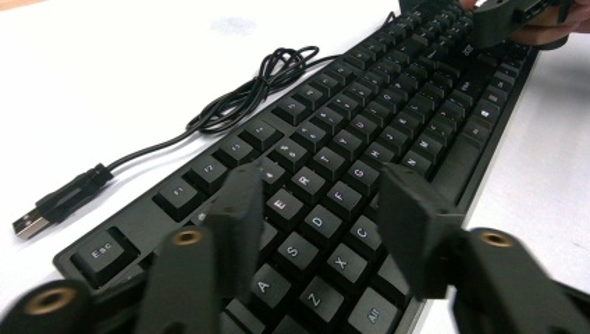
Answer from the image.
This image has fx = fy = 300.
Question: If the USB plug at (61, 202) swapped spots with whatever lies at the centre of the frame, would the USB plug head right or left?
Answer: Right.

Question: If the keyboard at (407, 105) were nudged toward the picture's centre line, which way would it travel, left or right?
Answer: Left.

Question: If the robot turned its wrist camera as little as possible so that the USB plug ended up dead centre, would it turn left or right?
Answer: Left.

